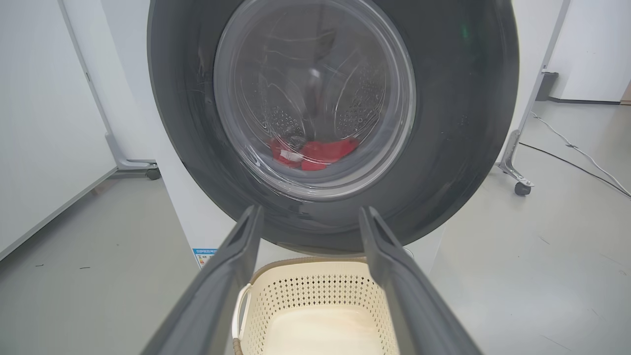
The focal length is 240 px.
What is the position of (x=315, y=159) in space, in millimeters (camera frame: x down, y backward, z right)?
(-59, -477, -1)

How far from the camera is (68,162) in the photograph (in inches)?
31.99

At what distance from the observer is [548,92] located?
7.840ft

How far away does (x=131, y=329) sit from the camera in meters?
0.497

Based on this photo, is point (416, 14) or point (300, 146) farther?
point (300, 146)

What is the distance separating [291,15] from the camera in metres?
0.350

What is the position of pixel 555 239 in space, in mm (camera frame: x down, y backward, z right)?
(162, -733, 762)

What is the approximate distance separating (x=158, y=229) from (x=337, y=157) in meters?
0.653

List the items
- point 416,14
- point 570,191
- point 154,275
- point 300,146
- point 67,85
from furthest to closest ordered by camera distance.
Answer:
point 570,191 > point 67,85 > point 154,275 > point 300,146 > point 416,14

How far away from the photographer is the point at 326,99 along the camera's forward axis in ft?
1.424

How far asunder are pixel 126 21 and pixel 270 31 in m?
0.203

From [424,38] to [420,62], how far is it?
31mm

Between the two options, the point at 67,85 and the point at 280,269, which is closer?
the point at 280,269

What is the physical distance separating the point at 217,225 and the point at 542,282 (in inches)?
32.32

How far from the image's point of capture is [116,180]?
102.1 centimetres

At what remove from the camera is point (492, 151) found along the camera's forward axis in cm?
28.0

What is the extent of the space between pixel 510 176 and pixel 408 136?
3.313ft

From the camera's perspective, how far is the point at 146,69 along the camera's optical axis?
1.175 feet

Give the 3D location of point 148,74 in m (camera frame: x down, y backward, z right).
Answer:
(-0.176, -0.361, -0.258)

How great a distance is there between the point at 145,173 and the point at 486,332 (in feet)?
4.295

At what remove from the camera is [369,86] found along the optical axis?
407 millimetres

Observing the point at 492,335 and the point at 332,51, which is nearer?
the point at 332,51

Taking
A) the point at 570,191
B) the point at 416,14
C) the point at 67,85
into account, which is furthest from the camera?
the point at 570,191
